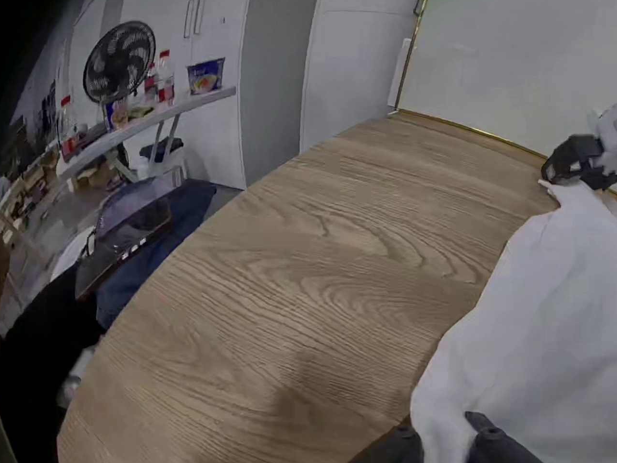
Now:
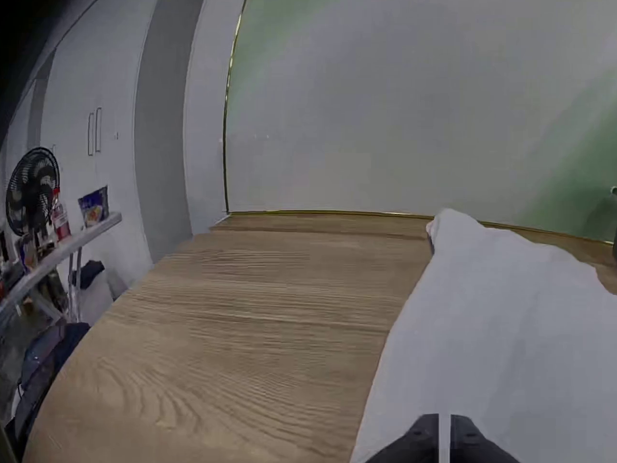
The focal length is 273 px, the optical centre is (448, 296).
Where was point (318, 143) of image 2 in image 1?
[508, 78]
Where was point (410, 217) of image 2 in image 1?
hidden
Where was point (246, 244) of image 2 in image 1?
[442, 144]
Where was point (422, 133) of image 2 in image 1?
[597, 105]
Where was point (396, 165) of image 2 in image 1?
[568, 122]
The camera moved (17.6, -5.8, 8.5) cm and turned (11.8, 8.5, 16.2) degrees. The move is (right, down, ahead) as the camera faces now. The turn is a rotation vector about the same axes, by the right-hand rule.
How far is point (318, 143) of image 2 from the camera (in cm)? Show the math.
Match in image 1: (508, 78)
Lens distortion: too large to triangulate
Depth: about 41.0 cm
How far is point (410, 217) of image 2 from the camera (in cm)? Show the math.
Match in image 1: hidden, so can't triangulate
Depth: about 52.6 cm
